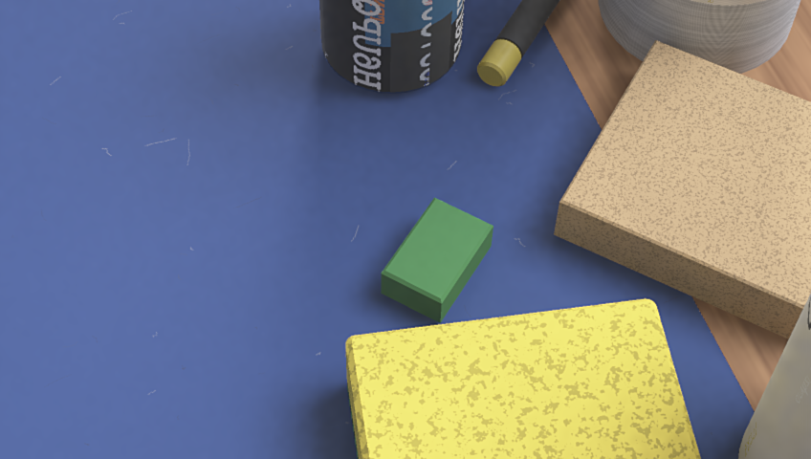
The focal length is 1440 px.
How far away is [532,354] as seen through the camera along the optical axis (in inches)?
17.38

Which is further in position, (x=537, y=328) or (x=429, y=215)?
(x=429, y=215)

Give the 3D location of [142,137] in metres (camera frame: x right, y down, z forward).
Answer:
(-0.096, -0.034, 0.525)

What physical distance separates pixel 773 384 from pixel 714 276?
0.07 metres

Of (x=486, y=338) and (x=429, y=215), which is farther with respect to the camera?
(x=429, y=215)

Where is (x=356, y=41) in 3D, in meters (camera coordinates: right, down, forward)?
(-0.018, -0.067, 0.514)

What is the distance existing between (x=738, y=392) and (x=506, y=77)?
145mm

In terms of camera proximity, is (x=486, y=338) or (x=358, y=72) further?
(x=358, y=72)

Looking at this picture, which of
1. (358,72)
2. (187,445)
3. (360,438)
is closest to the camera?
(360,438)

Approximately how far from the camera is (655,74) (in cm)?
51.7

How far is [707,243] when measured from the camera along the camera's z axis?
47.7 centimetres

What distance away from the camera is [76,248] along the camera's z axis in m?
0.50

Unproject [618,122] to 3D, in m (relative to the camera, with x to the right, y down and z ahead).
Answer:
(0.074, -0.037, 0.505)

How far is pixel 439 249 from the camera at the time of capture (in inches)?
18.99

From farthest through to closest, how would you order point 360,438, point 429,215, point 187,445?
1. point 429,215
2. point 187,445
3. point 360,438

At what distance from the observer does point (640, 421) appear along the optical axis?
429 millimetres

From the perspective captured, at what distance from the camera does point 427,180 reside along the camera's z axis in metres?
0.52

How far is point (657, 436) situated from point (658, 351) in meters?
0.03

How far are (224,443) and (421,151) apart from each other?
13.3 cm

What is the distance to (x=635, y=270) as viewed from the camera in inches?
19.46

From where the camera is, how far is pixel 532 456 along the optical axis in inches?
16.63

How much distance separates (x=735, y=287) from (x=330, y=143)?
154mm

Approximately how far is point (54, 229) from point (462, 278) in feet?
0.47
